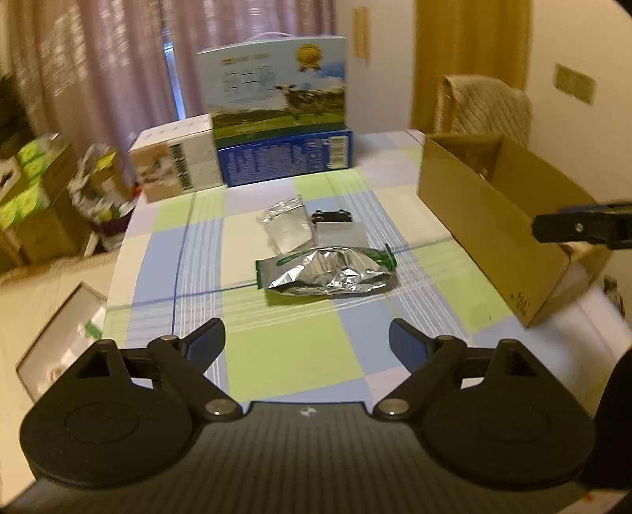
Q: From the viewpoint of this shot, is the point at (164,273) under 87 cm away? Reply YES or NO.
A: YES
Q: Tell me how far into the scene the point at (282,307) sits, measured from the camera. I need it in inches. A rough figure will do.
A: I'd estimate 15 in.
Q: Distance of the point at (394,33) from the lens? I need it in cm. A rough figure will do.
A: Roughly 70 cm.
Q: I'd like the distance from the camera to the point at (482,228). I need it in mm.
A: Roughly 369 mm.
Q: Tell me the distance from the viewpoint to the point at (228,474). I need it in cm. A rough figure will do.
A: About 4 cm from the camera.
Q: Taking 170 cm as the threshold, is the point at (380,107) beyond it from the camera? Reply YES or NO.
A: NO
